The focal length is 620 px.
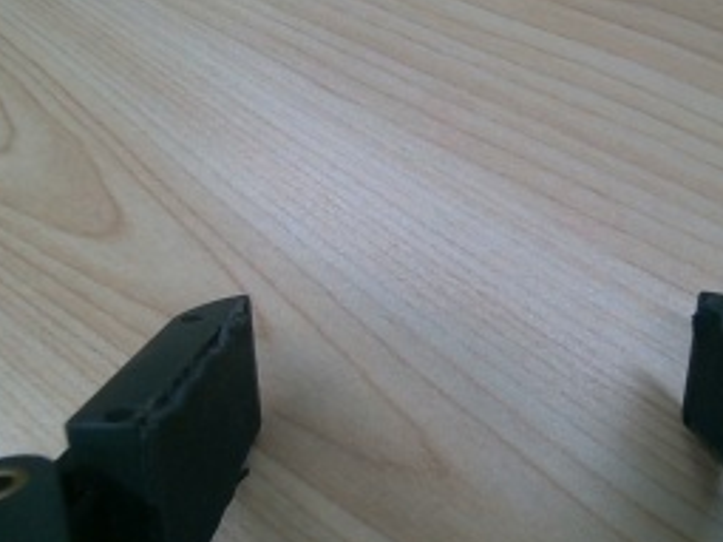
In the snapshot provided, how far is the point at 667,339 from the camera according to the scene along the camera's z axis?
0.108m

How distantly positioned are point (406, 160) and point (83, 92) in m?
0.078

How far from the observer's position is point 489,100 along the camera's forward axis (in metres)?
0.141

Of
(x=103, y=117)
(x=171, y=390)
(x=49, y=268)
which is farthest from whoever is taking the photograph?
(x=103, y=117)

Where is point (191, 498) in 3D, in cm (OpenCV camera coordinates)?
(-1.8, 2.5, 6.9)

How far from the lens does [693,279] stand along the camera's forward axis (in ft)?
0.372

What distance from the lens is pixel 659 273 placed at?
0.115 m

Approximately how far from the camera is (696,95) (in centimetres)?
13.7

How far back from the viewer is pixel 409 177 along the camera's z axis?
131 millimetres

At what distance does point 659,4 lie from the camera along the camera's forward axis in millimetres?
155

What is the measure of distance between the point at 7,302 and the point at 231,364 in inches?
2.53

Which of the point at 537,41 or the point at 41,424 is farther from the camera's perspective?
the point at 537,41

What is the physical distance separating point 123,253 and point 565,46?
0.369 ft

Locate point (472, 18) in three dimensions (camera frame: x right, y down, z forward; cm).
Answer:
(2.9, -6.5, 15.7)

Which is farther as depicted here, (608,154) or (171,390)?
(608,154)

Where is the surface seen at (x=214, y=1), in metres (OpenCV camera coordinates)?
(-0.038, -0.070, 0.167)

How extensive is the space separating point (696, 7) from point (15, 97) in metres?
0.169

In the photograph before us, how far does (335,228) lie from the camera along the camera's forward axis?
12.5cm

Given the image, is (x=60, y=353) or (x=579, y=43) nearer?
(x=60, y=353)

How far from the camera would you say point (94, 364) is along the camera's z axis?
0.372ft

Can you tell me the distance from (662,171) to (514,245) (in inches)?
1.51

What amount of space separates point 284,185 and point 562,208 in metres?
0.058

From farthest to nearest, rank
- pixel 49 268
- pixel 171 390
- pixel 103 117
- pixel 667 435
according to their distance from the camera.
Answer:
pixel 103 117 > pixel 49 268 > pixel 667 435 > pixel 171 390
